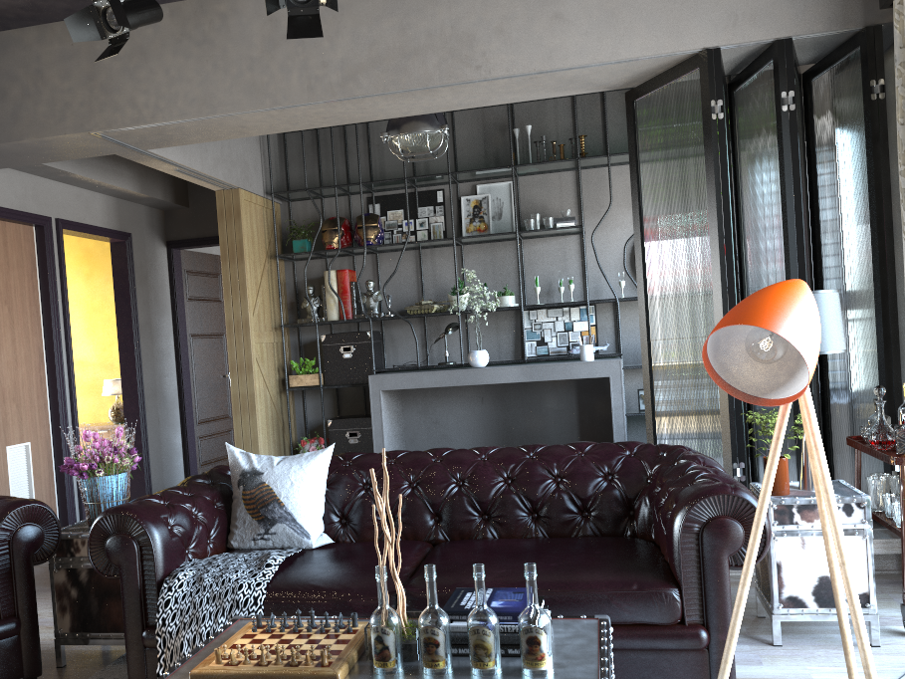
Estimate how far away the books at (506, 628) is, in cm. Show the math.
Edges: (445, 608), (524, 608)
True size: about 23.1 cm
Apparent size = 524 - 445 = 79 px
Focal length: about 880 px
Distance = focal length * true size / apparent size = 880 * 23.1 / 79 = 257.3 cm
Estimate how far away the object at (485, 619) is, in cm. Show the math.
Edges: (479, 563), (485, 674)
True size: about 29.4 cm
Apparent size = sqrt((485 - 479)^2 + (674 - 563)^2) = 111 px
Distance = focal length * true size / apparent size = 880 * 29.4 / 111 = 233.1 cm
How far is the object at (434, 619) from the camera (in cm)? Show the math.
Edges: (430, 563), (435, 673)
True size: about 29.4 cm
Apparent size = sqrt((435 - 430)^2 + (673 - 563)^2) = 110 px
Distance = focal length * true size / apparent size = 880 * 29.4 / 110 = 235.2 cm
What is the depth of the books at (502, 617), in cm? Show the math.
Edges: (459, 603), (549, 611)
True size: about 26.4 cm
Apparent size = sqrt((549 - 459)^2 + (611 - 603)^2) = 90 px
Distance = focal length * true size / apparent size = 880 * 26.4 / 90 = 258.1 cm
